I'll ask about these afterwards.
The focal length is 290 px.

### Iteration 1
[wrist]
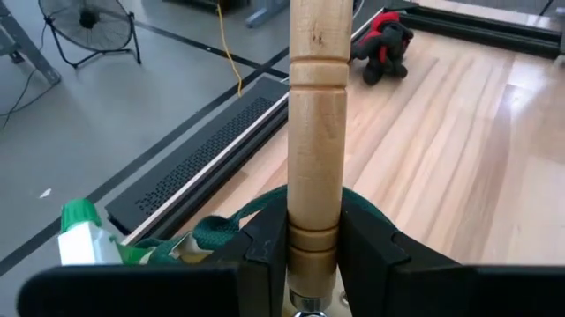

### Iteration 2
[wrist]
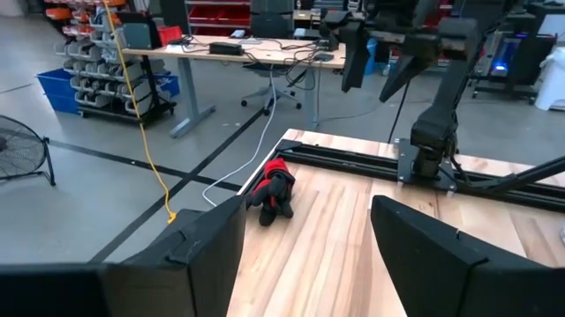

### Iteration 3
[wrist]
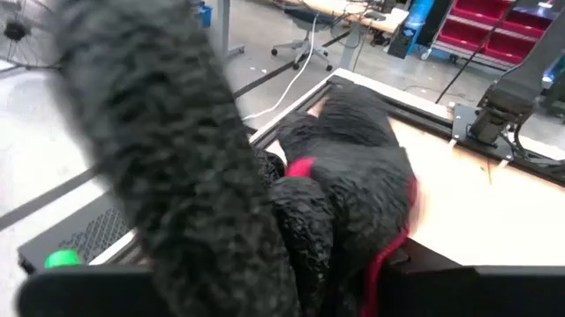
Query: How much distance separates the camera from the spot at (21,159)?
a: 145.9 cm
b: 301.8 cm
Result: a: 145.9 cm
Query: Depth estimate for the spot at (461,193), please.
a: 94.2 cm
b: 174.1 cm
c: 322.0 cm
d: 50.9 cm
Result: d: 50.9 cm
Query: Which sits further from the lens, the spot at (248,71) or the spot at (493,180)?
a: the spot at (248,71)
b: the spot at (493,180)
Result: a: the spot at (248,71)
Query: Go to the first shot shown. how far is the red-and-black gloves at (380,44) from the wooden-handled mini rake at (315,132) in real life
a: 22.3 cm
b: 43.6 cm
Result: b: 43.6 cm
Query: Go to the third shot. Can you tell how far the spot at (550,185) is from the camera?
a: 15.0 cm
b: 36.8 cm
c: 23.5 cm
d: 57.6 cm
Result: d: 57.6 cm
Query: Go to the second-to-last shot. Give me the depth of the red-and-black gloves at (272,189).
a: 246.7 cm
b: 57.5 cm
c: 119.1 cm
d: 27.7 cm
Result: b: 57.5 cm
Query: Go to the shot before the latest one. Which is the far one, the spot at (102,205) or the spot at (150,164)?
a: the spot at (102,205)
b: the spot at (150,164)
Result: b: the spot at (150,164)
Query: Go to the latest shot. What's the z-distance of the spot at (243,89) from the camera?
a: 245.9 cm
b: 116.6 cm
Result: a: 245.9 cm
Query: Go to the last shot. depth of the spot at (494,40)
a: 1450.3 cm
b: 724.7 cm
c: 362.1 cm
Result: c: 362.1 cm
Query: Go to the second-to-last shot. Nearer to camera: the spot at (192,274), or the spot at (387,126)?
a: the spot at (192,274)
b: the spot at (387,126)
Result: a: the spot at (192,274)
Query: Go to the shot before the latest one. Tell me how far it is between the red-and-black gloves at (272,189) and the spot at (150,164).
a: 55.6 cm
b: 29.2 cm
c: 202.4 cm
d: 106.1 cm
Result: c: 202.4 cm
